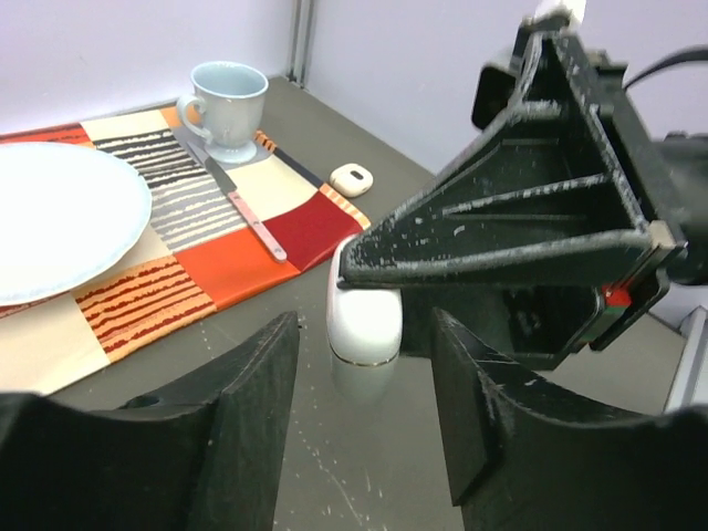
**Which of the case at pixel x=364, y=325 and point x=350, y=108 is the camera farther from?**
point x=350, y=108

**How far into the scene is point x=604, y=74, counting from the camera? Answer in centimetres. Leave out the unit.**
15.6

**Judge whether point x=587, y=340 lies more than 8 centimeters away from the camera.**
Yes.

